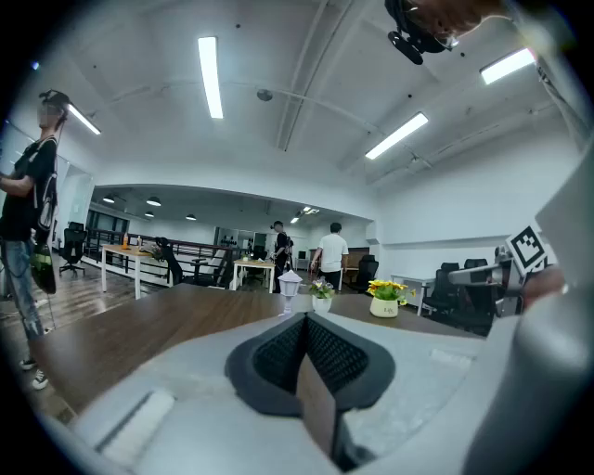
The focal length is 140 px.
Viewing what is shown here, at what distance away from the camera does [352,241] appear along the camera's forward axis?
425.1cm

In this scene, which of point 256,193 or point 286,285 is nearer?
point 286,285

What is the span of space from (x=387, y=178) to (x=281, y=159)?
8.517ft

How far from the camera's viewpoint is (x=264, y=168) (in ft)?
9.113

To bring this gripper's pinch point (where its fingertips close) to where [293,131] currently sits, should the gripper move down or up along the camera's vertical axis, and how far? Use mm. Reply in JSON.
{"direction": "up", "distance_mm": 2232}

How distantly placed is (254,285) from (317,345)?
3.757 metres

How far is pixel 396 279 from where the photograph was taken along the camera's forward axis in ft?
9.000

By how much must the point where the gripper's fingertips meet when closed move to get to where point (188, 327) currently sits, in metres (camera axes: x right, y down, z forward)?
(-0.335, 0.205, 0.195)

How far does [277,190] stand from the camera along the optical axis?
284.8 centimetres

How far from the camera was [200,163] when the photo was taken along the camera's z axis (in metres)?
2.394

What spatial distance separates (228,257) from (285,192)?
5.906 ft

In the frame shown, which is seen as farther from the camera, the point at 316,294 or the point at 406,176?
the point at 406,176

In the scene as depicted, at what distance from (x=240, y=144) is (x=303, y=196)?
184.7cm

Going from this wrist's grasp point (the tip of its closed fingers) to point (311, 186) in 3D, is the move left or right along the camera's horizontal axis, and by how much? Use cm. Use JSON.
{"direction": "right", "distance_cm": 25.0}

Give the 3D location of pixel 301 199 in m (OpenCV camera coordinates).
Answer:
(0.026, -0.891, 2.977)

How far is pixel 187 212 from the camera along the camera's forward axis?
156.58 inches

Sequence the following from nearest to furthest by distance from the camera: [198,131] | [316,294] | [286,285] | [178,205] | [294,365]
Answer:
[294,365], [286,285], [316,294], [198,131], [178,205]

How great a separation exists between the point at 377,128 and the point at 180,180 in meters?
3.864

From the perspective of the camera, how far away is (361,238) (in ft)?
12.811

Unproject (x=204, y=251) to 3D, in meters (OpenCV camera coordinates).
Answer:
(-2.100, 0.250, 2.720)

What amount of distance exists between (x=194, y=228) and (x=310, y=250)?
13.724 ft

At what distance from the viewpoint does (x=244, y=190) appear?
8.771ft

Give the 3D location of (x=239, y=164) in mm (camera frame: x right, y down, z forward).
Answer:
(-1285, -1628, 2633)

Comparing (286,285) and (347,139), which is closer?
(286,285)

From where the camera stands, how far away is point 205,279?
183.7 cm

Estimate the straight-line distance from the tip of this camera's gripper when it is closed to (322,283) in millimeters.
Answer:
494

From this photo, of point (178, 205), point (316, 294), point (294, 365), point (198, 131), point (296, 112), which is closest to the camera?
point (294, 365)
